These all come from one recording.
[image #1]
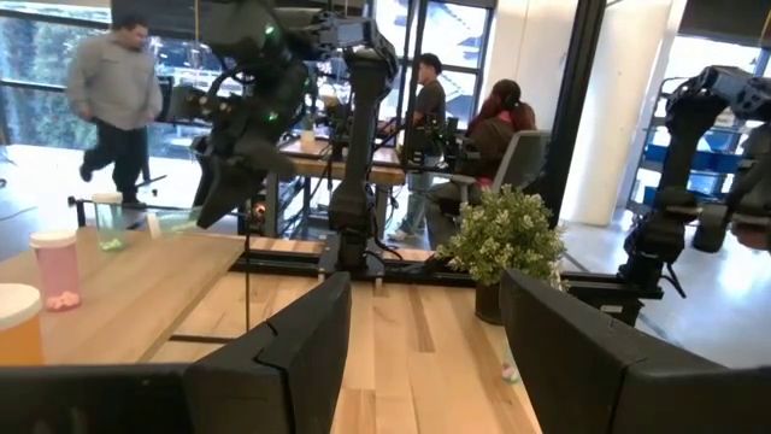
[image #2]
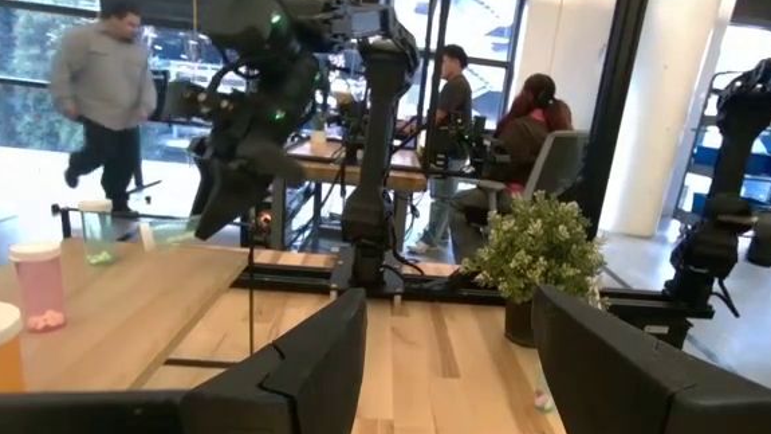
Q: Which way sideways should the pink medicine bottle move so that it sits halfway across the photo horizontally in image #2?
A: right
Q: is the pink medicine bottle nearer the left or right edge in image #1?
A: left
